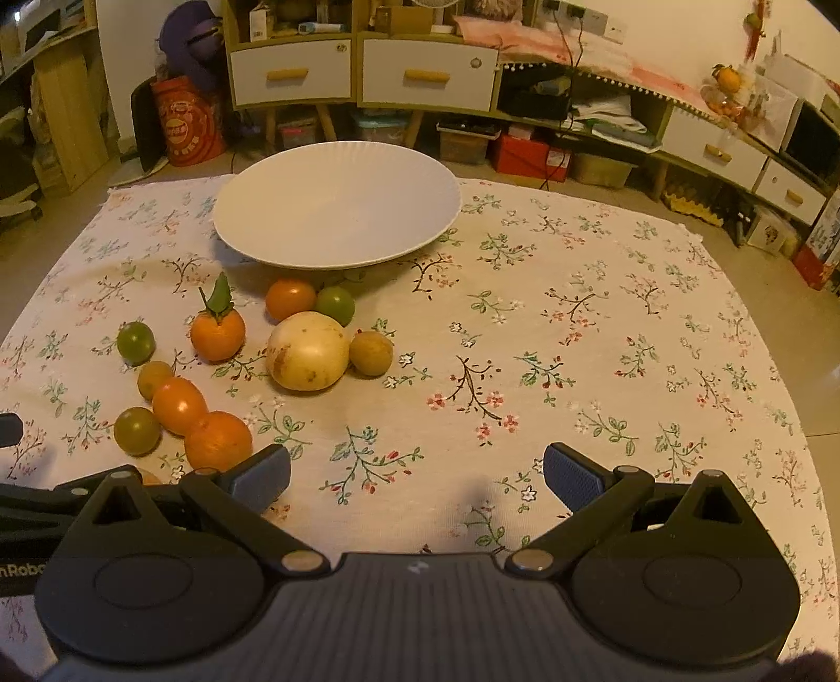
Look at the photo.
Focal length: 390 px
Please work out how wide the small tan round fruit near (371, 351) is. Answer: About 2.5 centimeters.
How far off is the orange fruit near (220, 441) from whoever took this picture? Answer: About 17.8 centimeters.
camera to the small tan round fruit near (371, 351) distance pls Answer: About 22.5 centimeters.
